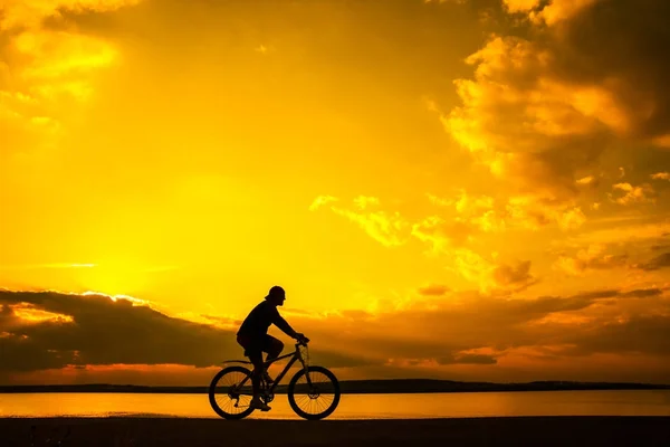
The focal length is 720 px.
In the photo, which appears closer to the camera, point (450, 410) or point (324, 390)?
point (324, 390)

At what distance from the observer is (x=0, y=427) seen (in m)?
15.3

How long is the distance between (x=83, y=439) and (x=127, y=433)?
0.90 meters

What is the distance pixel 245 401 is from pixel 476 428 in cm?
656

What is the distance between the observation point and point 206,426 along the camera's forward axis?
1550 centimetres

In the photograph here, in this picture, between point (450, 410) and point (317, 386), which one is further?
point (450, 410)

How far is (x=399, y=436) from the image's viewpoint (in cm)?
1382

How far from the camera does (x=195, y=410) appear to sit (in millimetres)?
39656

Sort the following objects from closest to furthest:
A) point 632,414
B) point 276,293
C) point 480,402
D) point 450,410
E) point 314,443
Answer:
point 314,443, point 276,293, point 632,414, point 450,410, point 480,402

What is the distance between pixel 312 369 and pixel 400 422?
3346mm

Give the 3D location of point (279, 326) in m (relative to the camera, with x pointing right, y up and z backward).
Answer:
(-1.39, -2.60, -18.22)

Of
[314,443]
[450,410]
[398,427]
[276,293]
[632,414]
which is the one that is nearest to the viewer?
[314,443]

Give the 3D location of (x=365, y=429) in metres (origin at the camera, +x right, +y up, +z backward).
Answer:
(0.63, -4.25, -14.89)

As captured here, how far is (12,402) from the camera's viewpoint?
58969 mm

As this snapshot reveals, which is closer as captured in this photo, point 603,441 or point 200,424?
point 603,441

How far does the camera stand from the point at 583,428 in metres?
15.0

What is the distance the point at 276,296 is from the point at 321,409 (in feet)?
10.8

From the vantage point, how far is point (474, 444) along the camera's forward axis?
12906 millimetres

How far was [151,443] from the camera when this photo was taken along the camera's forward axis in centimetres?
1315

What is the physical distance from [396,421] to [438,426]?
1.13 metres

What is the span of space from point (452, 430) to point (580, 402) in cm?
6139

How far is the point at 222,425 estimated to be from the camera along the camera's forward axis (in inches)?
619

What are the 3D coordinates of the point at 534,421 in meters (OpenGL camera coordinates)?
(4.47, -4.45, -16.20)
